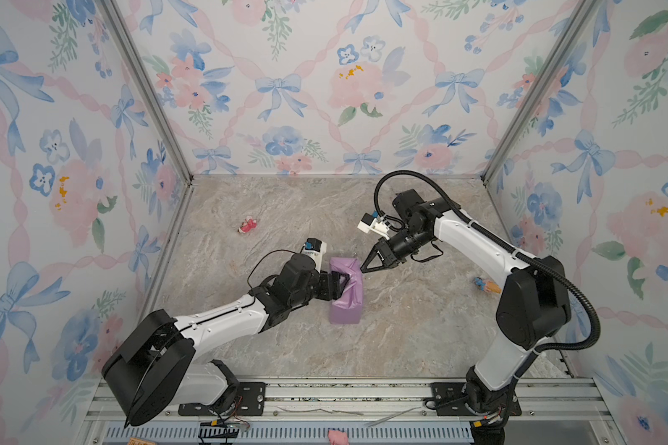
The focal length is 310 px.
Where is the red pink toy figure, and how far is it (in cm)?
(248, 224), 106.2 cm
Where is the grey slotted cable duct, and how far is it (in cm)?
(180, 433), 71.4 cm
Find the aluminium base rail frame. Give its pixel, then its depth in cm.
(210, 400), 61.7 cm
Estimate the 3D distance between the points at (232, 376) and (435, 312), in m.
0.57
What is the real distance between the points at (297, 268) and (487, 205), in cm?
86.2
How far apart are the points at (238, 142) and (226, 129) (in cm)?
6.4
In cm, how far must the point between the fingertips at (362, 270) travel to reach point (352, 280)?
4.5
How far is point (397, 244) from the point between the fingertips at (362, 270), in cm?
11.9
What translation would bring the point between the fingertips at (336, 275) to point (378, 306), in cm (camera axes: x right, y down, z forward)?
12.7, 10.3, 6.3
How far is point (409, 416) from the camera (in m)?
0.74
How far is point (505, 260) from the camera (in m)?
0.51
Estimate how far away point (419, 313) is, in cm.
89.9
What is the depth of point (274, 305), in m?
0.64
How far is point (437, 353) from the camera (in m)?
0.83
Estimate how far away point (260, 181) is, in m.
1.24
